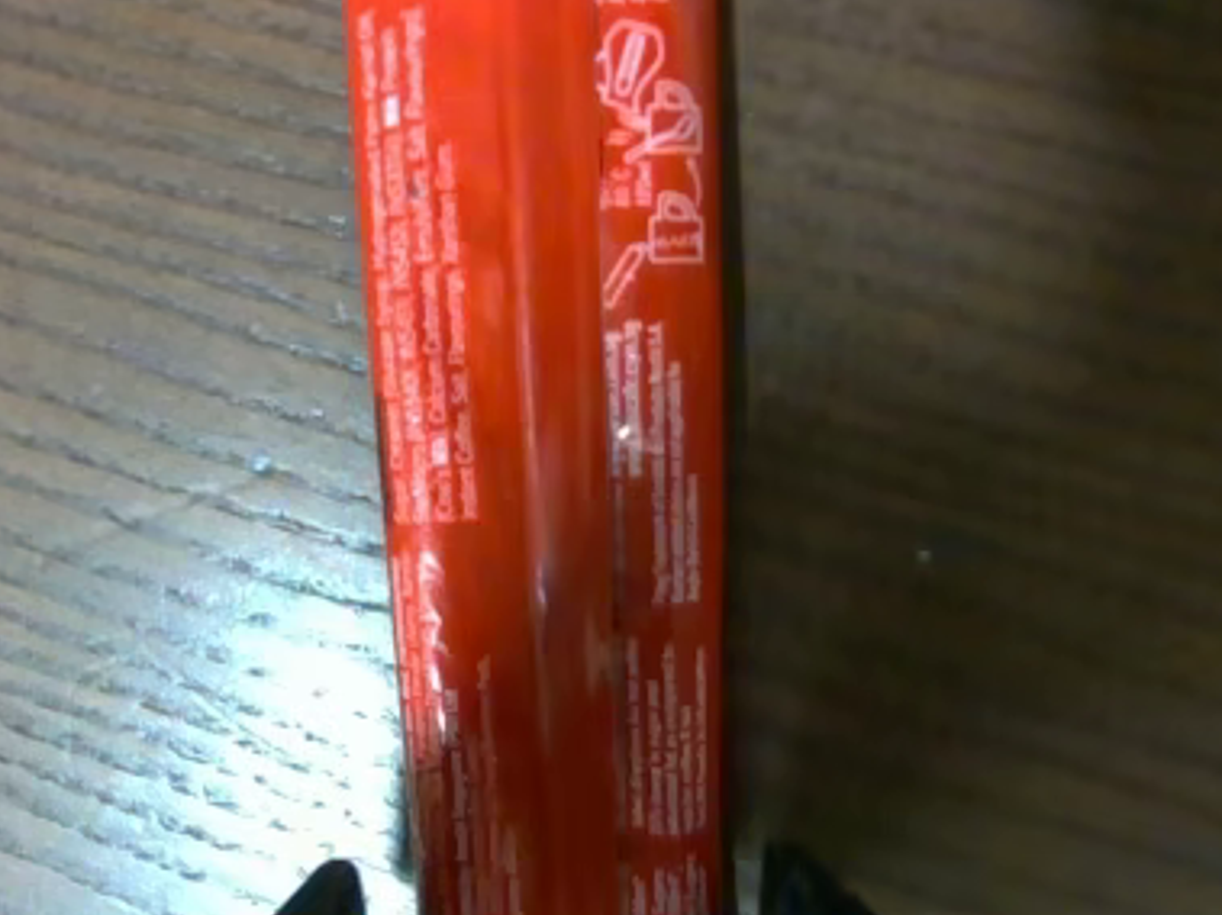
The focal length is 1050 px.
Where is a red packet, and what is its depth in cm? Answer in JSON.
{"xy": [536, 91], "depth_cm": 8.1}
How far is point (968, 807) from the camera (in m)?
0.096
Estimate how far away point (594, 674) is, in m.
0.089
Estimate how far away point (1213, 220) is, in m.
0.084
